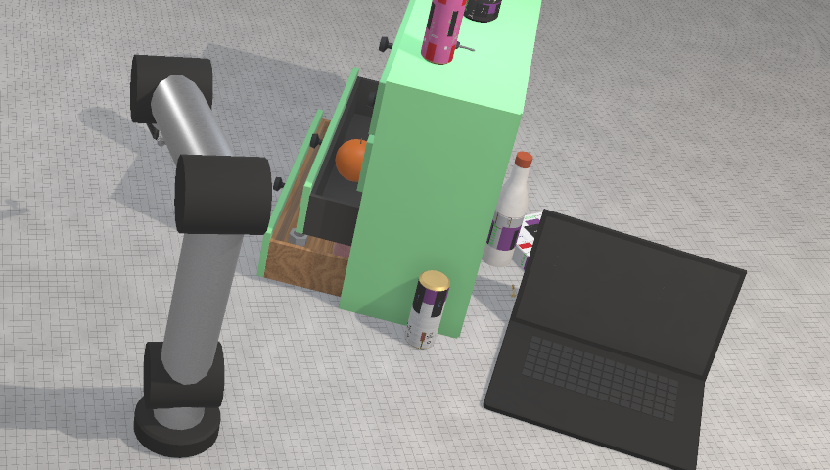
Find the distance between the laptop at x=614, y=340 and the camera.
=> Roughly 2.33 metres.
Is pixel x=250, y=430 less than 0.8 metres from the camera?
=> Nope.
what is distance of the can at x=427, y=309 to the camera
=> Roughly 2.21 metres.
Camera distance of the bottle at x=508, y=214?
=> Roughly 2.44 metres.
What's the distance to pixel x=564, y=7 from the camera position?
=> Roughly 3.52 metres.
